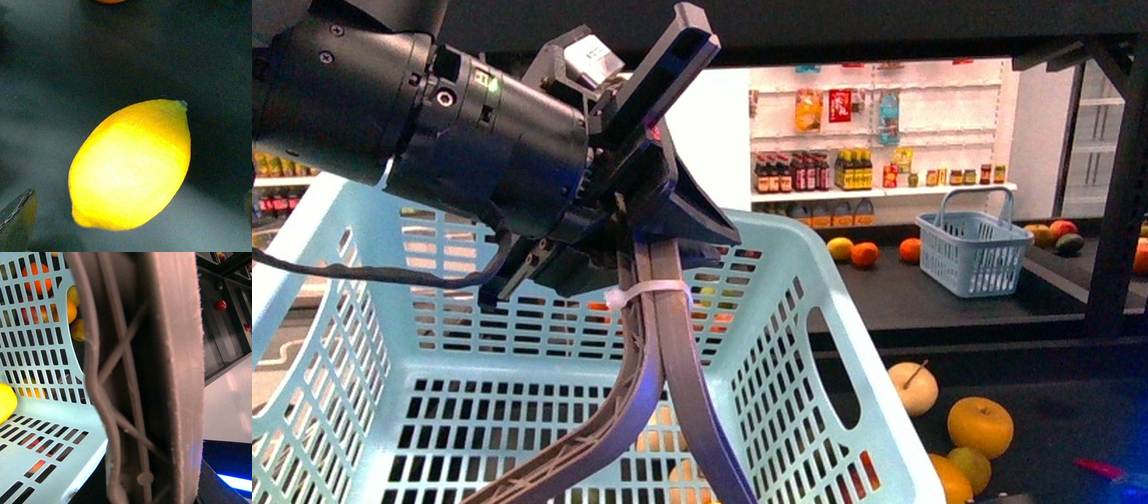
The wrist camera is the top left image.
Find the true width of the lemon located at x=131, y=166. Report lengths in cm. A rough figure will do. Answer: Somewhere near 7 cm.
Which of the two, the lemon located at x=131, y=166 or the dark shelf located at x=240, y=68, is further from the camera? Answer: The dark shelf is the farther one.
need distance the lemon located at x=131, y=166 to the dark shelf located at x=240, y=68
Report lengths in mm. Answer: roughly 166 mm
